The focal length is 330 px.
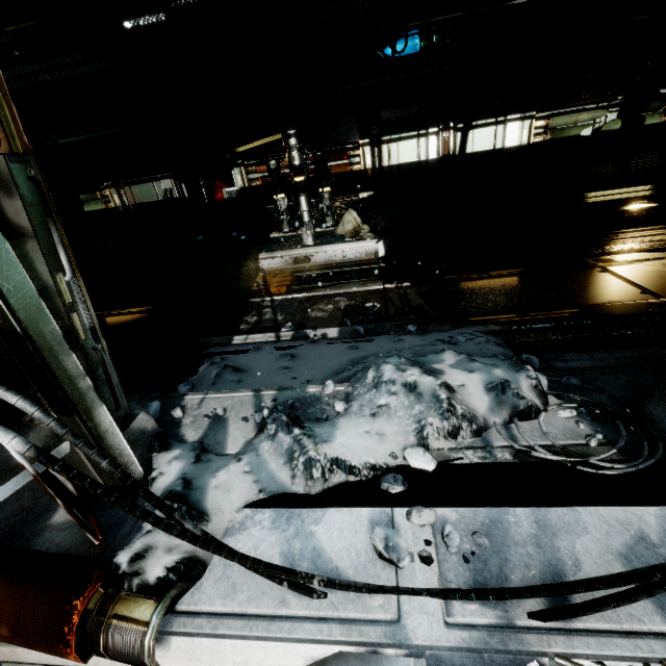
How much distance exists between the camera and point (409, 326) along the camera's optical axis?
4.43 meters

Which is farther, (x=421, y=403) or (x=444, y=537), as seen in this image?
(x=421, y=403)

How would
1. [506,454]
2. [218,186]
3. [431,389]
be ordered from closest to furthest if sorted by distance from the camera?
[506,454] → [431,389] → [218,186]

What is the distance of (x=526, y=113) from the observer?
7.75m

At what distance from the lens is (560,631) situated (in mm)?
1341

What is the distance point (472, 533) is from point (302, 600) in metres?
0.90

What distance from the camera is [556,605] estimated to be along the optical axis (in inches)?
55.7

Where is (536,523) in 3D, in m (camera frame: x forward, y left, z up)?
(1.71, -1.05, -0.98)

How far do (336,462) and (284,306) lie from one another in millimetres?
4219

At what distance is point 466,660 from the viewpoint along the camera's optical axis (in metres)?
1.32

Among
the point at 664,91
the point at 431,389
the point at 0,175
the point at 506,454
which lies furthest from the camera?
the point at 664,91

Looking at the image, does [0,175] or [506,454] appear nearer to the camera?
[0,175]

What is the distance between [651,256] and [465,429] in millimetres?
5830

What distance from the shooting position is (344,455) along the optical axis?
2137mm

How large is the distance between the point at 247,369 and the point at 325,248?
4.50 meters

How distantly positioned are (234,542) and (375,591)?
804 millimetres

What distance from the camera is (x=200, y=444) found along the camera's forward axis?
255 cm

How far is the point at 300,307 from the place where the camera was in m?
5.88

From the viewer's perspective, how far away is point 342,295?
20.0 feet

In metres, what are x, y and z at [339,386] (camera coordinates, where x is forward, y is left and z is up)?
(2.96, -0.06, -0.48)

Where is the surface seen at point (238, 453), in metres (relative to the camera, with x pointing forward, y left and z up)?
(2.40, 0.68, -0.87)

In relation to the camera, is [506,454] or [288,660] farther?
[506,454]

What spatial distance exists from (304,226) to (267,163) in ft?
5.01
